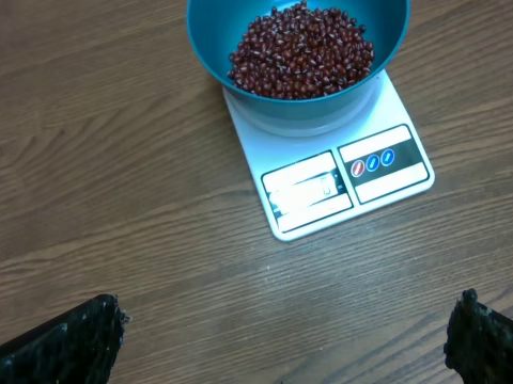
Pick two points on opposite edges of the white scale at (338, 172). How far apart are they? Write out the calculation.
Physical size ~ 15.1 cm
Edge pixels: (250, 168), (406, 111)
Size in the image = sqrt((406 - 250)**2 + (168 - 111)**2) = 166 px
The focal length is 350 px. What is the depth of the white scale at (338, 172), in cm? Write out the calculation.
Distance from the camera = focal length * physical size / size in the image = 350 * 15.1 / 166 = 31.8 cm
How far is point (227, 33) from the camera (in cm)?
31.1
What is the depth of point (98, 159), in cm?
34.7
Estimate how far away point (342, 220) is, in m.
0.30
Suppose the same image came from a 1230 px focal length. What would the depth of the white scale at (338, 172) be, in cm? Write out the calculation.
Distance from the camera = focal length * physical size / size in the image = 1230 * 15.1 / 166 = 111.9 cm
